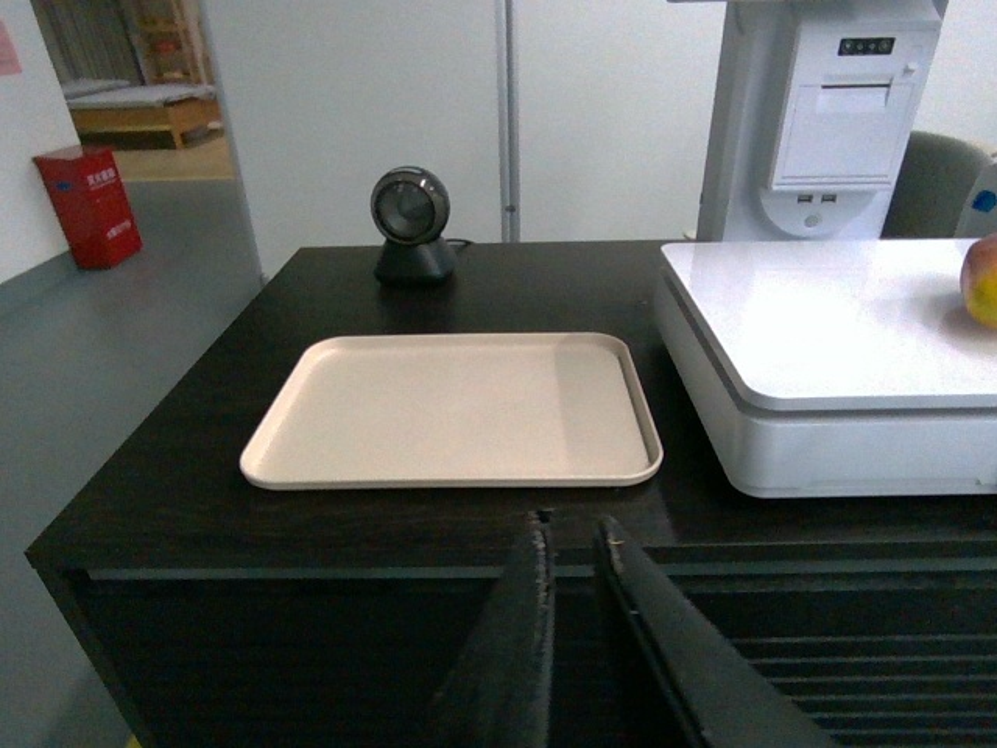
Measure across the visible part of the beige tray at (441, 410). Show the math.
True size ≈ 30.1 cm
Endpoints: (268, 412), (646, 408)
Size in pixels = √((646 − 268)² + (412 − 408)²) = 378 px
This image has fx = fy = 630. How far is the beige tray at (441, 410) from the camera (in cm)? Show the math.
Distance = focal length × true size / size in pixels = 630 × 30.1 / 378 = 50.2 cm
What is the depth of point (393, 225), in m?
0.737
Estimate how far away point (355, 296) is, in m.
0.729
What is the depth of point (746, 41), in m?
0.586
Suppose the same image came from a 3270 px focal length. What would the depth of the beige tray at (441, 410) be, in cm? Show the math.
Distance = focal length × true size / size in pixels = 3270 × 30.1 / 378 = 260.4 cm
